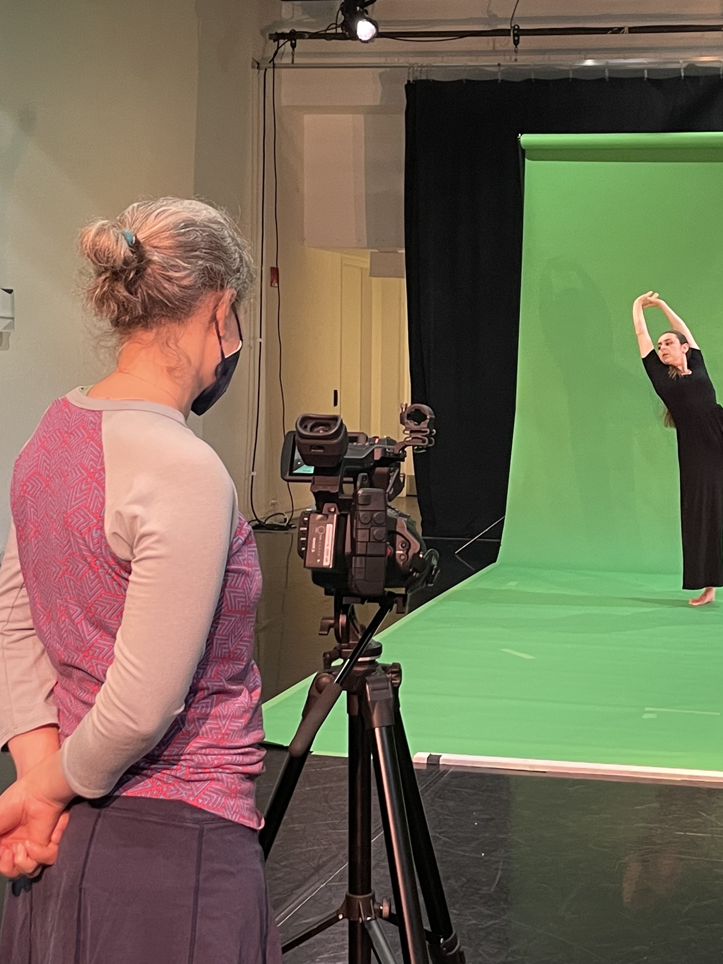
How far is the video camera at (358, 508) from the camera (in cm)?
139.9
